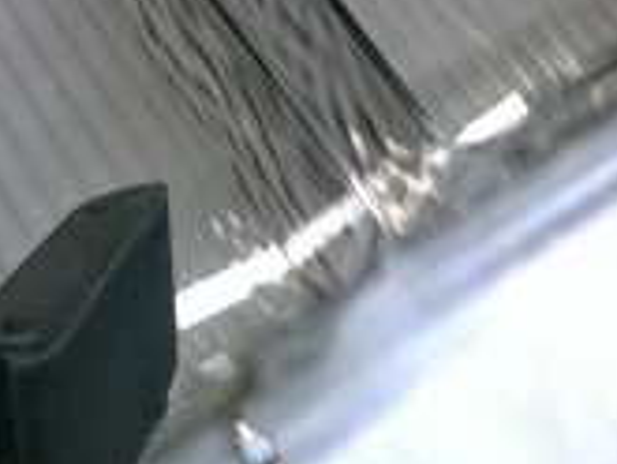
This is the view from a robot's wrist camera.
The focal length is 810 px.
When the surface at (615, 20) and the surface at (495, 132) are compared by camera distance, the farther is the surface at (615, 20).
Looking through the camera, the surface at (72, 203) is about 0.241 meters away.
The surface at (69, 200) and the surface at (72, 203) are 0.002 meters apart.
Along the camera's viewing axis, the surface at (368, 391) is 0.231 meters out.
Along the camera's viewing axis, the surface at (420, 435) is 0.228 meters out.
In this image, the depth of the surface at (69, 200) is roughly 0.241 meters.
